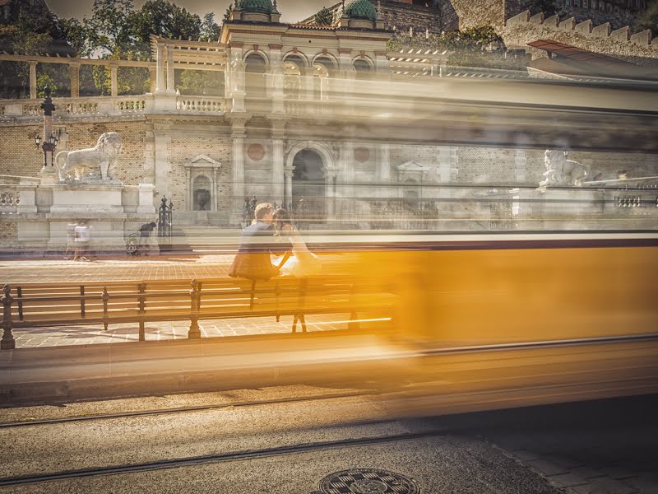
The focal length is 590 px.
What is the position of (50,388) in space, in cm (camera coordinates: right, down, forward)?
(-274, 139, 579)

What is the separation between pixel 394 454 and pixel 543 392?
1820mm

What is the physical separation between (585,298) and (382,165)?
2.06 meters

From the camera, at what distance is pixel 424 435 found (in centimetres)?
468

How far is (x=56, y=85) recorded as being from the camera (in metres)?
45.4

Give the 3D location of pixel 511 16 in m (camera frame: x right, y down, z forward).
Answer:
(17.61, -22.23, 57.76)

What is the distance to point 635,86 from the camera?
5170 mm

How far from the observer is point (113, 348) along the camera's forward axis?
6661 mm

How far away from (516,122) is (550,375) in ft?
7.26

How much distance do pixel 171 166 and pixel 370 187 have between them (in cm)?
2917

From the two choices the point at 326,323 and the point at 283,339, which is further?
the point at 326,323

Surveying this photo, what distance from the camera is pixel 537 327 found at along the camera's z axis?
16.5 ft

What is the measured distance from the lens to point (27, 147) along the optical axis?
110 ft

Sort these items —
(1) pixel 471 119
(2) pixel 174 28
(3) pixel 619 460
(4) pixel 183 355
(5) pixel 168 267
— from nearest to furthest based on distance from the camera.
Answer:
(3) pixel 619 460
(1) pixel 471 119
(4) pixel 183 355
(5) pixel 168 267
(2) pixel 174 28

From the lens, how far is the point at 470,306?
502 centimetres

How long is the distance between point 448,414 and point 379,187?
2045 mm

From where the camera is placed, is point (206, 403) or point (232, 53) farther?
point (232, 53)

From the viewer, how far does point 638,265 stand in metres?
5.13

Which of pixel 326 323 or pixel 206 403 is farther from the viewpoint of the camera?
pixel 326 323

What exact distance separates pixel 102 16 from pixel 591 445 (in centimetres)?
5320

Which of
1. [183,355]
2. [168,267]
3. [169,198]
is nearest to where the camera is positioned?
[183,355]

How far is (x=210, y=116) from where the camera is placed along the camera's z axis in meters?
31.8

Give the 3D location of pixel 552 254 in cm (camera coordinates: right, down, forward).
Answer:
(187, 7, 501)
